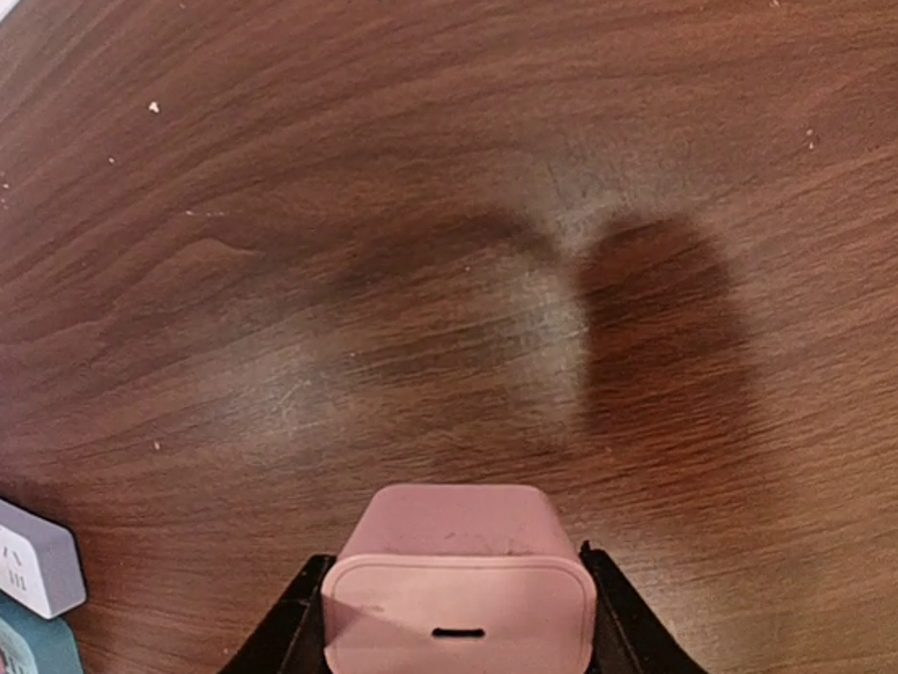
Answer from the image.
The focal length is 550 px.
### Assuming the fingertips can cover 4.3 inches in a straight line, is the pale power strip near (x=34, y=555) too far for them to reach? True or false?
True

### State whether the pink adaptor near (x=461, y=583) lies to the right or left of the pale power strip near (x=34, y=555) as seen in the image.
Right

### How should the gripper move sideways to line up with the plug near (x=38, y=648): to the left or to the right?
Left

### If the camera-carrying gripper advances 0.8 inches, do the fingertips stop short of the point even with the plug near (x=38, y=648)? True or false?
True

